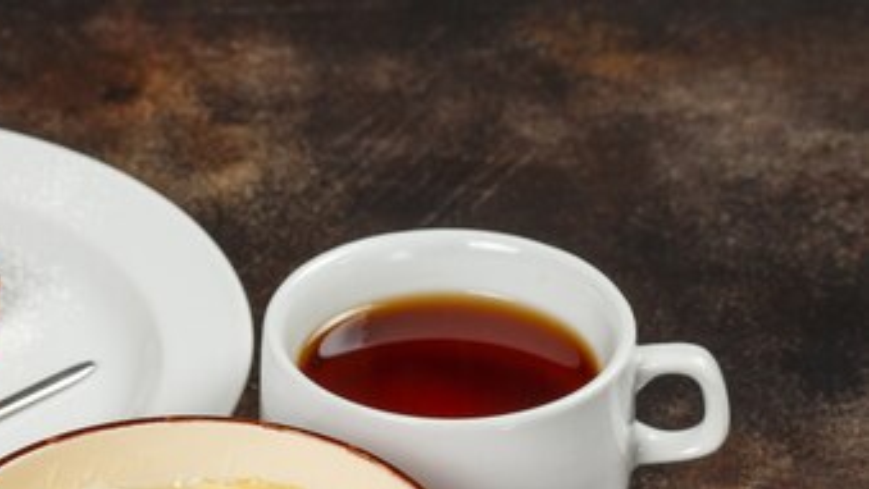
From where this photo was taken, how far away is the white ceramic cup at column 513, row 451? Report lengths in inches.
31.3 inches
